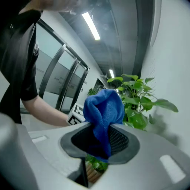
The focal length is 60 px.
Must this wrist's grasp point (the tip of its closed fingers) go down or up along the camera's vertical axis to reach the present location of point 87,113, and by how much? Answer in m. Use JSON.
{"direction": "up", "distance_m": 0.020}

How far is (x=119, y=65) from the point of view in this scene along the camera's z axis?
278.6 centimetres

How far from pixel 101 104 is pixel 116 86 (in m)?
5.37

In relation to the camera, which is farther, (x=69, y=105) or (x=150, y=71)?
(x=69, y=105)

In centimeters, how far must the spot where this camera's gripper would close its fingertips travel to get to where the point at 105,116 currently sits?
2.3

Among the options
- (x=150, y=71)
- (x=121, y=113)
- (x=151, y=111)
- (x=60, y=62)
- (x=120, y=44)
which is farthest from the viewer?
(x=60, y=62)

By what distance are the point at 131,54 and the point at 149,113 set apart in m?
2.01

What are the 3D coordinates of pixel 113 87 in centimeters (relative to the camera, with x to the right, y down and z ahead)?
(180.1, -73.4, 539.9)

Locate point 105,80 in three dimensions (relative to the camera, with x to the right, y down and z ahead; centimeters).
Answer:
(100.4, -140.7, 503.2)

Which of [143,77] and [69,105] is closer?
[143,77]

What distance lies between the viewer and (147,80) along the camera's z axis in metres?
0.37

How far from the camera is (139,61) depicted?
70.39 inches

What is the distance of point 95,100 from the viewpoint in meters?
0.10

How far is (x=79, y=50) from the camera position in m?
2.13

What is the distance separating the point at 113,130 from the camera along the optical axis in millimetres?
76

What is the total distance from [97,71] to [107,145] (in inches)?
158.77

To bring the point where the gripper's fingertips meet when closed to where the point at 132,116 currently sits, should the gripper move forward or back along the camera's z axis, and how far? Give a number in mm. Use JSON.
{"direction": "forward", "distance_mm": 134}

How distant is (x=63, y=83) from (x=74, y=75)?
2.092 ft

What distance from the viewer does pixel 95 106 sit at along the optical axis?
10.0 centimetres

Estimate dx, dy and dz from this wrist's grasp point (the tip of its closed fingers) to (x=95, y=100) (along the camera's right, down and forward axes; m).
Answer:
(-0.004, -0.043, -0.009)

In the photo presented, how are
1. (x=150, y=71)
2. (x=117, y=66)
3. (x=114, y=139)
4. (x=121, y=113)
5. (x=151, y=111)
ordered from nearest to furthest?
(x=114, y=139)
(x=121, y=113)
(x=151, y=111)
(x=150, y=71)
(x=117, y=66)

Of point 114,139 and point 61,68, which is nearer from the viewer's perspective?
point 114,139

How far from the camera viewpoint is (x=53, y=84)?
6.013ft

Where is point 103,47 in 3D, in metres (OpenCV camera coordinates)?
(0.320, -2.124, 2.046)

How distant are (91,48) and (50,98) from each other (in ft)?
9.50

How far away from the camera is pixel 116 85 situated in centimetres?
492.8

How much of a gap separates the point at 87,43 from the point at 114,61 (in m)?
1.62
